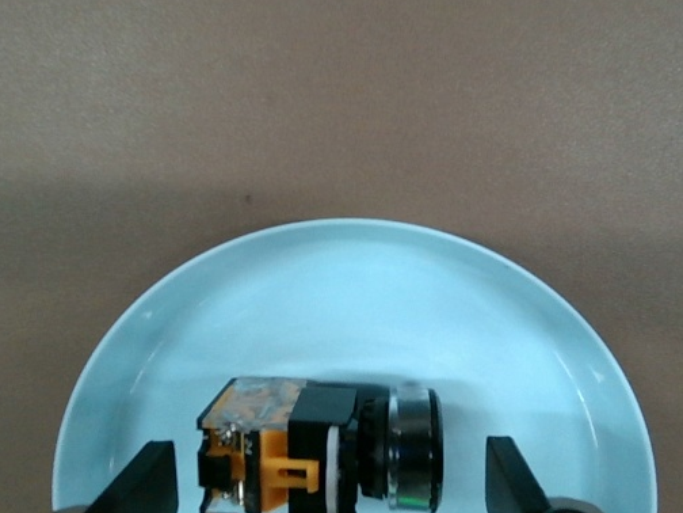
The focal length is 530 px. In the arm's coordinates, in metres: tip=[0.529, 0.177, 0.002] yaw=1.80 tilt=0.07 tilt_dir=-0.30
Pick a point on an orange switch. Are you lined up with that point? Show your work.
Orange switch: pixel (316, 451)
Where the gripper would land: (334, 449)
Error right in the picture ~ -0.002 m
Error up in the picture ~ 0.013 m
Picture right, in the arm's axes = (cos(yaw), sin(yaw)) = (cos(1.80), sin(1.80)) = (-0.227, 0.974)
Picture up, in the arm's axes = (-sin(yaw), cos(yaw)) = (-0.974, -0.227)
Move = error right * picture right + error up * picture up = -0.002 * (-0.227, 0.974) + 0.013 * (-0.974, -0.227) = (-0.012, -0.005) m
New position = tip + move = (0.529, 0.177) + (-0.012, -0.005) = (0.517, 0.172) m
Length of the move = sqrt((-0.012)**2 + (-0.005)**2) = 0.013 m
Lined up (within 0.02 m)? 0.013 < 0.02, so yes
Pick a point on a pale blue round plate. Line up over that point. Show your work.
Pale blue round plate: pixel (351, 285)
Where the gripper would land: (334, 449)
Error right in the picture ~ 0.006 m
Error up in the picture ~ 0.049 m
Picture right, in the arm's axes = (cos(yaw), sin(yaw)) = (cos(1.80), sin(1.80)) = (-0.227, 0.974)
Picture up, in the arm's axes = (-sin(yaw), cos(yaw)) = (-0.974, -0.227)
Move = error right * picture right + error up * picture up = 0.006 * (-0.227, 0.974) + 0.049 * (-0.974, -0.227) = (-0.049, -0.005) m
New position = tip + move = (0.529, 0.177) + (-0.049, -0.005) = (0.480, 0.172) m
Length of the move = sqrt((-0.049)**2 + (-0.005)**2) = 0.049 m
Lined up before the move (within 0.02 m)? 0.049 >= 0.02, so no
